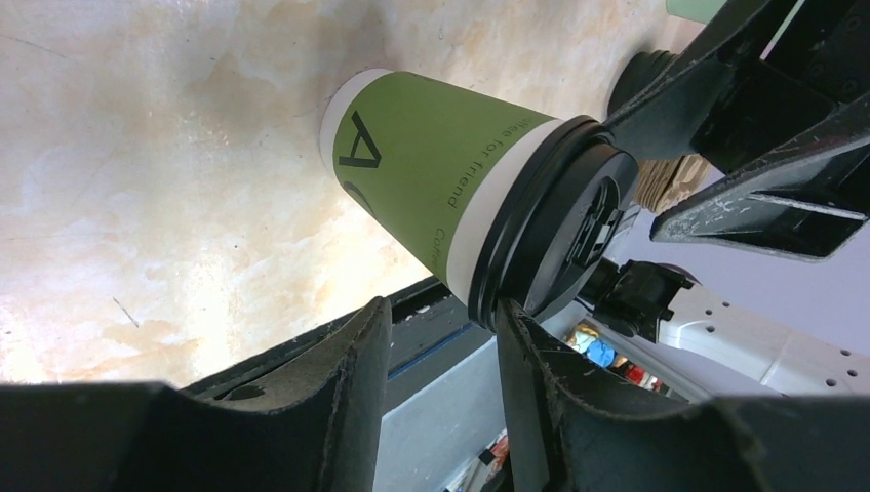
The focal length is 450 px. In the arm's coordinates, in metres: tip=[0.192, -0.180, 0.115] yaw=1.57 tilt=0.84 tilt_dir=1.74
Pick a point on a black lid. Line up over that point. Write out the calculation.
Black lid: at (569, 195)
Spot straight below the gripper: (274, 184)
Offset right in the image: about 0.034 m
Offset up in the image: about 0.037 m, ignoring height (the point only appears below the landing spot because of the viewpoint)
Image right, in the arm's axes = (cos(yaw), sin(yaw)) = (cos(1.57), sin(1.57)) = (0.001, 1.000)
Image up, in the arm's axes = (-sin(yaw), cos(yaw)) = (-1.000, 0.001)
Move = offset right * image right + offset up * image up = 0.034 * (0.001, 1.000) + 0.037 * (-1.000, 0.001) = (-0.037, 0.034) m
New position = tip + move = (0.192, -0.180) + (-0.037, 0.034) = (0.155, -0.146) m
Length of the move = sqrt((-0.037)^2 + 0.034^2) = 0.050 m
Lined up before moving (within 0.02 m)? 0.050 >= 0.02, so no
